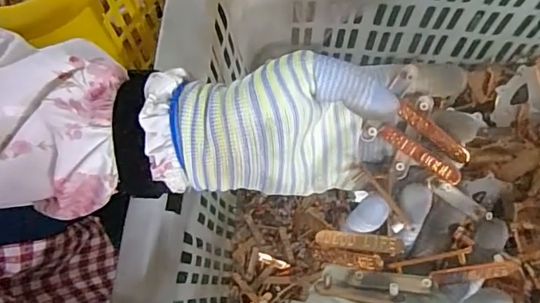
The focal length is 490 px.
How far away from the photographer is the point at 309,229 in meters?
0.75

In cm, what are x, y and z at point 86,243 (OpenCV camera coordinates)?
(-18.8, 9.4, 50.7)

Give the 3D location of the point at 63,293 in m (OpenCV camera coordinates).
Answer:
(-0.199, 0.137, 0.477)

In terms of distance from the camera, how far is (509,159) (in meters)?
0.72

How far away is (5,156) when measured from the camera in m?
0.29

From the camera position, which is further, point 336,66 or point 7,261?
point 7,261

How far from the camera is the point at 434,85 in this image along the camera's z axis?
0.32 metres

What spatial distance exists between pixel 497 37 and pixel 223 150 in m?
0.56

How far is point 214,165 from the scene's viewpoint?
307 millimetres

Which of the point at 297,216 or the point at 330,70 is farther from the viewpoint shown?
the point at 297,216

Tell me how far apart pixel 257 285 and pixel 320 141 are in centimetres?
46.9

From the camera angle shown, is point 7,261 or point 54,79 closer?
point 54,79

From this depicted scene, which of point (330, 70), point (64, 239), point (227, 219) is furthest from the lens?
point (227, 219)

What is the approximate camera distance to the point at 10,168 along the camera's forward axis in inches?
11.84

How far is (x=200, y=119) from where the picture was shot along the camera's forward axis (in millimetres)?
301

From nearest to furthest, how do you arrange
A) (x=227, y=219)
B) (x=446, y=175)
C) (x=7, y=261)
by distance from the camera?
(x=446, y=175) < (x=7, y=261) < (x=227, y=219)

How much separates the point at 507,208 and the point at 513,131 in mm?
120

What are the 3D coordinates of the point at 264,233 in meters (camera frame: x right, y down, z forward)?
(-0.008, 0.125, 0.748)

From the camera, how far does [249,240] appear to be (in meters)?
0.74

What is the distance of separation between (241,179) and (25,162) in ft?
0.43

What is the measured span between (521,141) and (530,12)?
0.625 ft

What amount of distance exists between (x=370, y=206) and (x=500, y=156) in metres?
0.49

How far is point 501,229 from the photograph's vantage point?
32.5 cm
